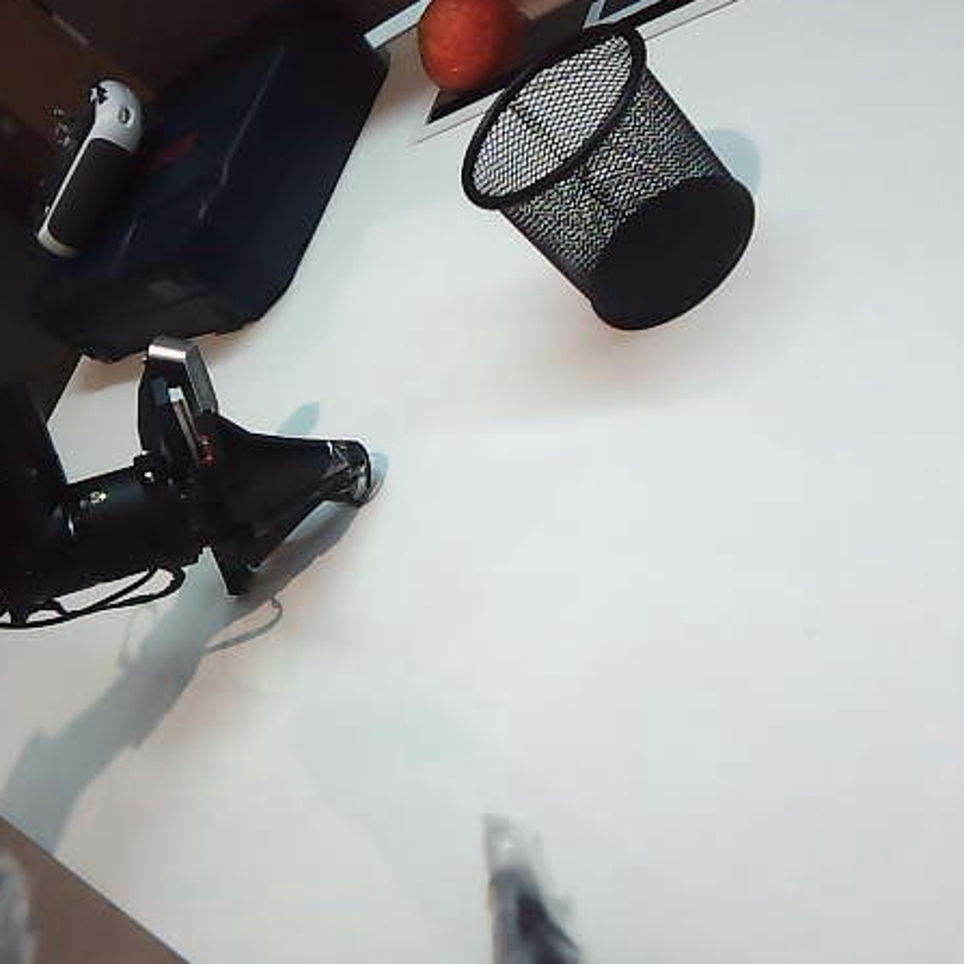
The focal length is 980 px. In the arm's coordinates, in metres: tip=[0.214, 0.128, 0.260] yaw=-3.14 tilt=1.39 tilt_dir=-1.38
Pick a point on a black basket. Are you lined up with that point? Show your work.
Black basket: at (583, 152)
Going straight down, the gripper lands: right of the picture
Gap right in the picture ~ 0.005 m (as if seen from straight overhead; perspective puts the point's pixel left of the landing spot)
Gap up in the picture ~ 0.322 m
Picture right, in the arm's axes = (cos(yaw), sin(yaw)) = (cos(-3.14), sin(-3.14)) = (-1.000, -0.002)
Picture up, in the arm's axes = (-sin(yaw), cos(yaw)) = (0.002, -1.000)
Move = gap right * picture right + gap up * picture up = 0.005 * (-1.000, -0.002) + 0.322 * (0.002, -1.000) = (-0.004, -0.322) m
Goal = tip + move = (0.214, 0.128) + (-0.004, -0.322) = (0.210, -0.194) m
Length of the move = sqrt((-0.004)**2 + (-0.322)**2) = 0.322 m
Lined up (within 0.02 m)? 0.322 >= 0.02, so no
